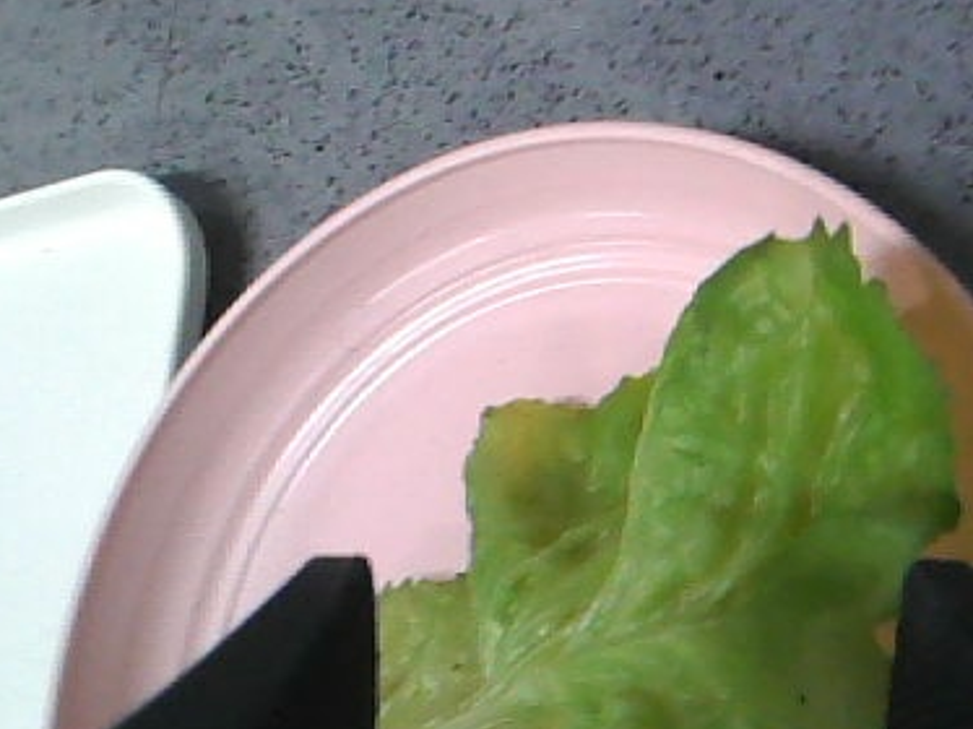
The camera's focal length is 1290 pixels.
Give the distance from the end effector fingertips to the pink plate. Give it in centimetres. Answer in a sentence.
The distance from the fingertips to the pink plate is 13.9 centimeters.

